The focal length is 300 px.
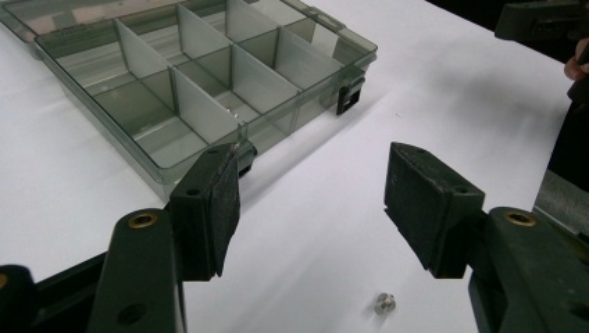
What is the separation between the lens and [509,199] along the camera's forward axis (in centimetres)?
22.3

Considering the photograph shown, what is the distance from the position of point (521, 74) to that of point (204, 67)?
1.202 feet

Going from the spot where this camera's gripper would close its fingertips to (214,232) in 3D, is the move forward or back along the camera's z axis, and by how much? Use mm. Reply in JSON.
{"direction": "back", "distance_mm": 36}

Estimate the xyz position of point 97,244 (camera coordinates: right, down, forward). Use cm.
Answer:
(-9.9, 3.9, 15.0)

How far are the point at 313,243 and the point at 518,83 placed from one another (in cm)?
32.6

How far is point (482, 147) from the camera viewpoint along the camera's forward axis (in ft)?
0.837

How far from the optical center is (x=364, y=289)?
161mm

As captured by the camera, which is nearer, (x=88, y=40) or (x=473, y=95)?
(x=88, y=40)

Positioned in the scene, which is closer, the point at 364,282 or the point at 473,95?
the point at 364,282

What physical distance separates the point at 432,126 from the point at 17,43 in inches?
13.38

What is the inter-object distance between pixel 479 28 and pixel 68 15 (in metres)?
0.490

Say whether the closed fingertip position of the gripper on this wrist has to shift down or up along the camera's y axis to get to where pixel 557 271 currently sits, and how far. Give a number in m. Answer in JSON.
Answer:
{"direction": "down", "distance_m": 0.017}

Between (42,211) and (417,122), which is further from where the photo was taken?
(417,122)

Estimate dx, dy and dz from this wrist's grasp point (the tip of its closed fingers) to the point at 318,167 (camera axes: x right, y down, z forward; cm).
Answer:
(0.7, -0.2, 9.6)

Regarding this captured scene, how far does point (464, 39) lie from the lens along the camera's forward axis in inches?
15.27

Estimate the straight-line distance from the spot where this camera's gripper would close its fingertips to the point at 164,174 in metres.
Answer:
0.073

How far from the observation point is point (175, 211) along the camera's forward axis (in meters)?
0.071

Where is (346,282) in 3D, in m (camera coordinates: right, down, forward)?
(0.028, 0.062, 0.161)

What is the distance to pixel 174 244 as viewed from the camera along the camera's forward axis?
6.5cm

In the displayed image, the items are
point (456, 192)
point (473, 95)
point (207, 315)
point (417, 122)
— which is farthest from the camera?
point (473, 95)

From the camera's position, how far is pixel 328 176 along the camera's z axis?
20.4cm

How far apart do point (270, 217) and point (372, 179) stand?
0.259 feet

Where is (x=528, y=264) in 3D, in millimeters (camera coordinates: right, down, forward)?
(43, 18, 55)

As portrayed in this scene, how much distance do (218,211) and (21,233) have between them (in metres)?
0.134

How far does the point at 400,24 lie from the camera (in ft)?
1.246

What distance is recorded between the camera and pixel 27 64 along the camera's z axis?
21.9 centimetres

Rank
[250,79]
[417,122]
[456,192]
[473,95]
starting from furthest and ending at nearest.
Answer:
[473,95]
[417,122]
[250,79]
[456,192]
